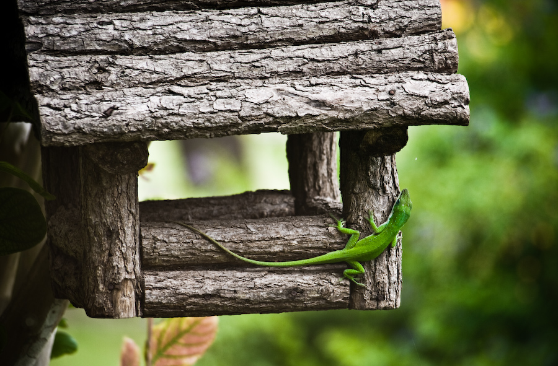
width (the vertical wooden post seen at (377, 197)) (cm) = 3.3
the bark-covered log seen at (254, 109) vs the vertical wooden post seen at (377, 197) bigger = bark-covered log
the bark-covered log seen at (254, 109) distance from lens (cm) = 45.1
